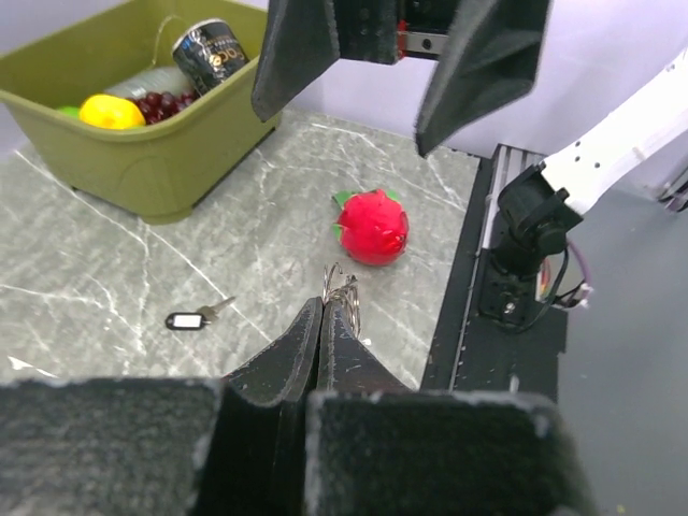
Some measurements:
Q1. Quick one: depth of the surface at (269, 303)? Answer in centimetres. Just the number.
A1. 52.6

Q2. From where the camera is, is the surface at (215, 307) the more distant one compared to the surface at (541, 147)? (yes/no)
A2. no

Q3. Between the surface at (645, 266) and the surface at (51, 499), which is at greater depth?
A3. surface at (645, 266)

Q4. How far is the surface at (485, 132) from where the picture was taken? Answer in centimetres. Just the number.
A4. 77.2

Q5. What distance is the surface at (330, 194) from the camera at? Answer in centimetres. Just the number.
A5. 66.2

